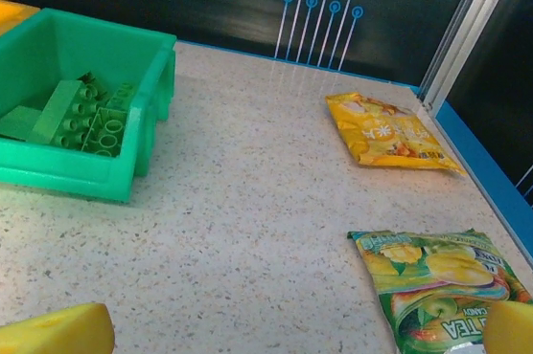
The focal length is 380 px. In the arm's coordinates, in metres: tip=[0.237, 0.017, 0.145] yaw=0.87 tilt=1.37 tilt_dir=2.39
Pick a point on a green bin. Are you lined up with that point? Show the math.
Green bin: at (70, 103)
Spot straight below the gripper: below the image
Error right in the image: about -0.158 m
Error up in the image: about 0.209 m
Image right, in the arm's axes = (cos(yaw), sin(yaw)) = (cos(0.87), sin(0.87)) = (0.645, 0.764)
Image up, in the arm's axes = (-sin(yaw), cos(yaw)) = (-0.764, 0.645)
Move = error right * image right + error up * image up = -0.158 * (0.645, 0.764) + 0.209 * (-0.764, 0.645) = (-0.262, 0.014) m
Goal = tip + move = (0.237, 0.017) + (-0.262, 0.014) = (-0.025, 0.031) m
Distance to move = sqrt((-0.262)^2 + 0.014^2) = 0.262 m
Lined up (within 0.02 m)? 0.262 >= 0.02, so no
